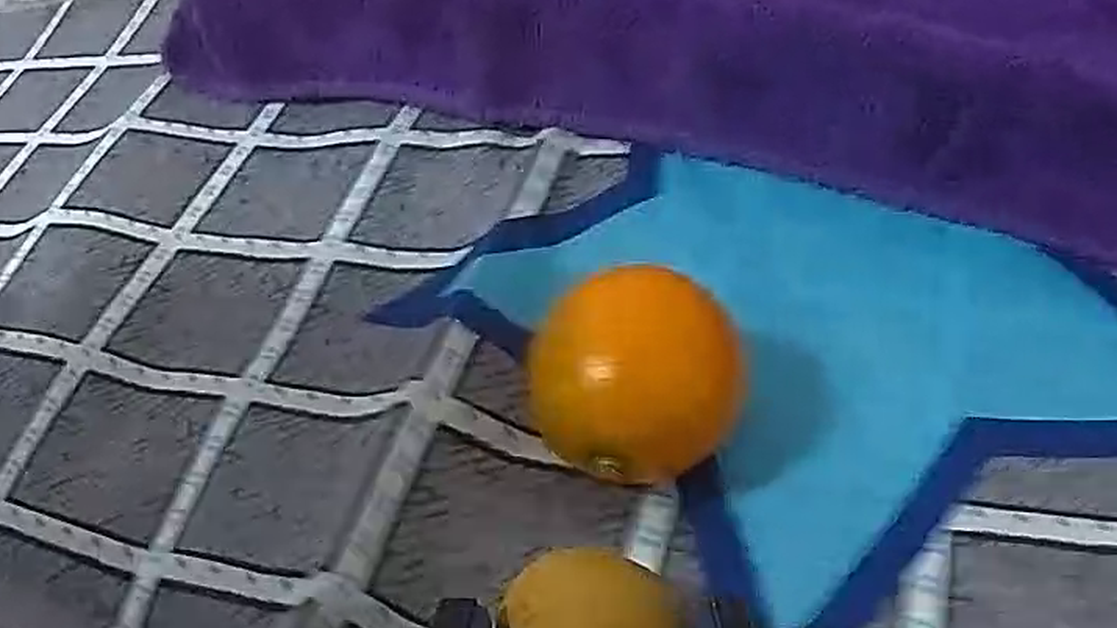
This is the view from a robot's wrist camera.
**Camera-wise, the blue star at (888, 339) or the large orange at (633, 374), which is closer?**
The large orange

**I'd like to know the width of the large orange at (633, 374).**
Approximately 1.3 in

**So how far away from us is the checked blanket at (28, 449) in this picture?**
Approximately 6.7 in

